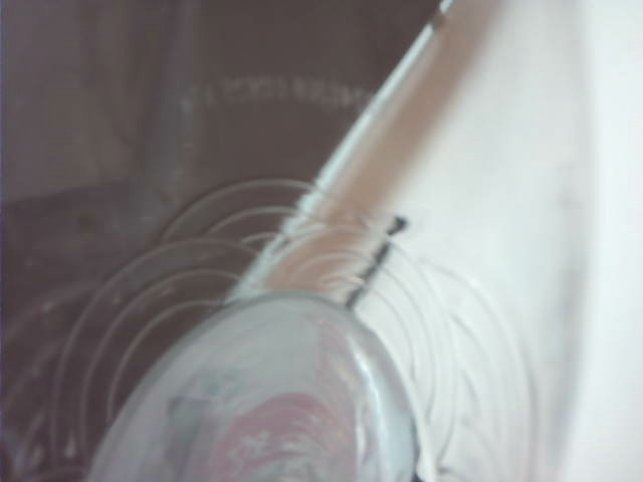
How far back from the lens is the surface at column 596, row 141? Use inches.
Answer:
The surface at column 596, row 141 lies at roughly 12.5 in from the camera.
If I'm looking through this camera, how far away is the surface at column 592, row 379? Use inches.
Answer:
Seen from the camera, the surface at column 592, row 379 lies at a depth of 8.9 in.
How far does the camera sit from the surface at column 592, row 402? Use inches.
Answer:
Along the camera's viewing axis, the surface at column 592, row 402 is 8.7 in out.
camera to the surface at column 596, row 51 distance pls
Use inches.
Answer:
In camera coordinates, the surface at column 596, row 51 has a depth of 14.7 in.
